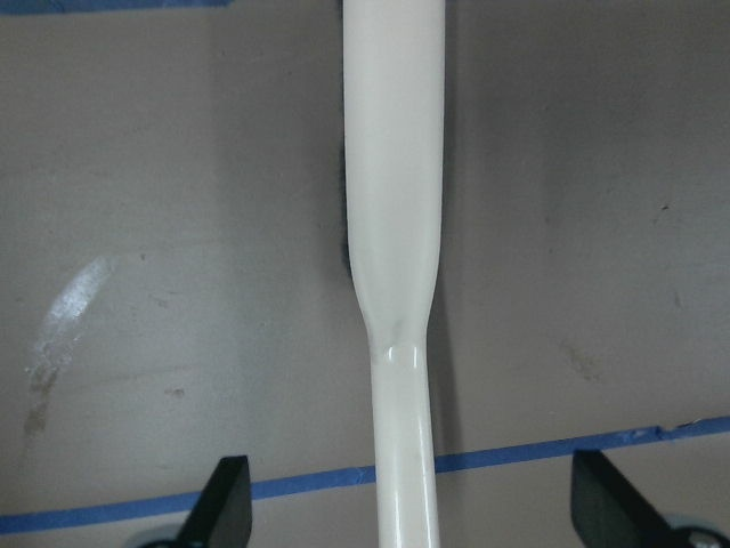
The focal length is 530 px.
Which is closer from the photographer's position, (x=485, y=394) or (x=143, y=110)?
(x=143, y=110)

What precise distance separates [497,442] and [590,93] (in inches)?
7.50

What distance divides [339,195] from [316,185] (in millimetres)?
12

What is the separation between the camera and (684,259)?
29.1cm

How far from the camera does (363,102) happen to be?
0.203 metres

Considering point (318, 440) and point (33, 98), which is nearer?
point (33, 98)

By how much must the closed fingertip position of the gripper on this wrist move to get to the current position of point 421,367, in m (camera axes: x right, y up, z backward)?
(0.011, 0.019, -0.059)

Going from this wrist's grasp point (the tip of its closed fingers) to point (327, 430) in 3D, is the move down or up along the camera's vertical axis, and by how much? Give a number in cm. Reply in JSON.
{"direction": "down", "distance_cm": 2.5}

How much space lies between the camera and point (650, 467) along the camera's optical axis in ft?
1.017

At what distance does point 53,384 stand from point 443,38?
238mm

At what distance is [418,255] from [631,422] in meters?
0.183

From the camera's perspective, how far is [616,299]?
0.948ft

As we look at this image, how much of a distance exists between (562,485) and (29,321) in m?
0.294

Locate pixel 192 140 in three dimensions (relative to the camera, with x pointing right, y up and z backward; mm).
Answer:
(-81, 62, -246)

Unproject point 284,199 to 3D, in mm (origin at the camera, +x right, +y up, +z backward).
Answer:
(-40, 36, -256)

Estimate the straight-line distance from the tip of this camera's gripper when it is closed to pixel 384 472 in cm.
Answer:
5.8

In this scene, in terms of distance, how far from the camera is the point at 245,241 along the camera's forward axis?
0.842 feet

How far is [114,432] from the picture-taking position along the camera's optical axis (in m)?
0.264

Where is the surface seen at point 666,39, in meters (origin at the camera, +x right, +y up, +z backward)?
(0.152, 0.119, -0.268)

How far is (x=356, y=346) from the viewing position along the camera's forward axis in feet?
0.896

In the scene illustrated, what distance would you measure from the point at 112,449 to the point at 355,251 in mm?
164

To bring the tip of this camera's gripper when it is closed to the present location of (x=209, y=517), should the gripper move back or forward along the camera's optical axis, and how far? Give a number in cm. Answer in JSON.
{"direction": "back", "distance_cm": 4.5}

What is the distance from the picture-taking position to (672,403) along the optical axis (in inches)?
12.00

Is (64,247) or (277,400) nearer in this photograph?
(64,247)

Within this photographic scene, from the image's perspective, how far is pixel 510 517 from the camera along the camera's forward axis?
30.3cm
